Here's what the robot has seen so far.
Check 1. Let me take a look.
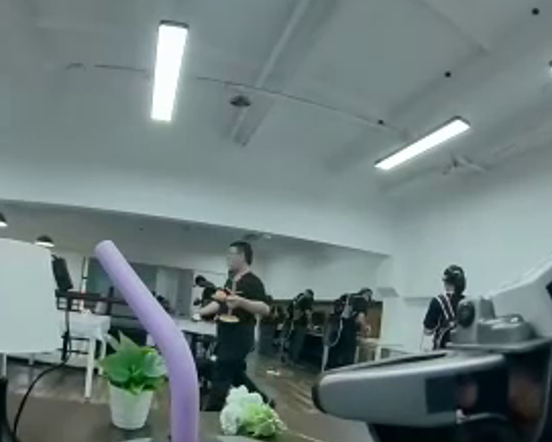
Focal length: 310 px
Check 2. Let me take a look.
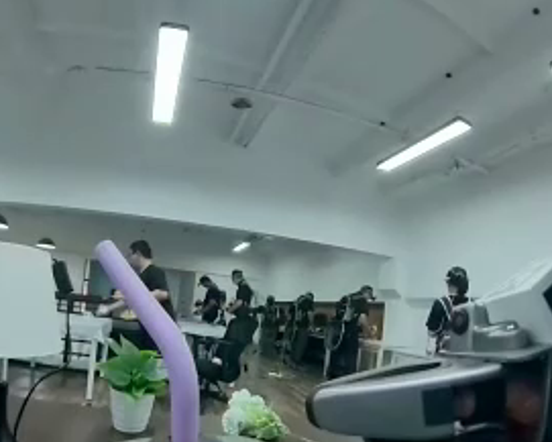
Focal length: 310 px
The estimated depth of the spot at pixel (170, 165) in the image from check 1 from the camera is four hundred four centimetres.
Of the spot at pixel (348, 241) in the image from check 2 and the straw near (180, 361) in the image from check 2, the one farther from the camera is the spot at pixel (348, 241) in the image from check 2.
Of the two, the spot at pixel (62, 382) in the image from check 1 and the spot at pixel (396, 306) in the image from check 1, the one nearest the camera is the spot at pixel (62, 382) in the image from check 1.
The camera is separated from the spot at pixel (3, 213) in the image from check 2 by three hundred ninety-three centimetres.
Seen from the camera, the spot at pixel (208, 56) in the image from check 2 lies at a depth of three hundred twenty-three centimetres.
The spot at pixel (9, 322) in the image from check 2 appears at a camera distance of thirty-one centimetres.
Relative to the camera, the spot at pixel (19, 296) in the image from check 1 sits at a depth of thirty-four centimetres.
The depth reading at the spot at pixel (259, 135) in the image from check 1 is four hundred fifty-four centimetres.
